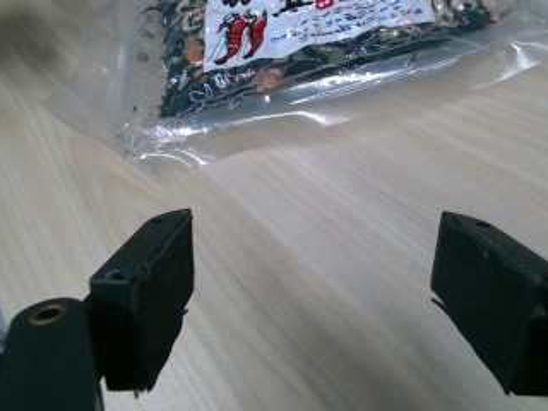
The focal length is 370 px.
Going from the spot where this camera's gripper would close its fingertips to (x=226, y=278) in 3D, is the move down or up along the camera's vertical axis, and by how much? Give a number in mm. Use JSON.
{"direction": "down", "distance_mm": 22}

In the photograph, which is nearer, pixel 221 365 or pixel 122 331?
pixel 122 331

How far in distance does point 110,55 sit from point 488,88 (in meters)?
0.229

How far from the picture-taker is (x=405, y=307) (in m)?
0.124

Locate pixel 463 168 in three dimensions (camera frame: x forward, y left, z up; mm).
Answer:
(147, -75, 15)

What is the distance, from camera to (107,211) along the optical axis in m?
0.178

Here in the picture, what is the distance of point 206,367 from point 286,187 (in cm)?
7.7

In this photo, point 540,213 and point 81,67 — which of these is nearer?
point 540,213

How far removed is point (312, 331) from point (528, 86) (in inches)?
5.51

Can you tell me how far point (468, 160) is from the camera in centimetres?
14.8

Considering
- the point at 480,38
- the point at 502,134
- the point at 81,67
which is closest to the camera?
the point at 502,134

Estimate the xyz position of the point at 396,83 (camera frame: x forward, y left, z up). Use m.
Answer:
(0.178, -0.059, 0.059)

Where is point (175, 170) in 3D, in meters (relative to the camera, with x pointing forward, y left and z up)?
(0.181, 0.048, 0.017)

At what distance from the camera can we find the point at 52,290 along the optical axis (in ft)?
0.531

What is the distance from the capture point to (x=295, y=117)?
0.181 metres

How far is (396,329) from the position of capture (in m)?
0.121

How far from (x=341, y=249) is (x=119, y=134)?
0.140m

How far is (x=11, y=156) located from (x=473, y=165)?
0.245 m

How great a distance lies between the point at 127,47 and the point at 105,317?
23.4 cm

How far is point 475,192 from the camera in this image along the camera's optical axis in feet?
0.460

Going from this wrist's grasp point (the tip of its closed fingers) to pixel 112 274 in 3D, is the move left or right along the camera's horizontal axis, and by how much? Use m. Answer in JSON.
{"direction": "left", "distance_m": 0.039}

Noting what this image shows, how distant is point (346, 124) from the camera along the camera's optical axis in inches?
6.78

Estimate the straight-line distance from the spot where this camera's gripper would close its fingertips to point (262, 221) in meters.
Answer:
0.045

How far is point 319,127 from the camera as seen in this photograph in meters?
0.174

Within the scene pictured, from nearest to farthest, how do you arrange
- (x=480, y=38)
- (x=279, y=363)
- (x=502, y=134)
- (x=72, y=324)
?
1. (x=72, y=324)
2. (x=279, y=363)
3. (x=502, y=134)
4. (x=480, y=38)

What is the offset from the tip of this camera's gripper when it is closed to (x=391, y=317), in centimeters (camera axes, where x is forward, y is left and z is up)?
(1.1, -2.9, -3.1)
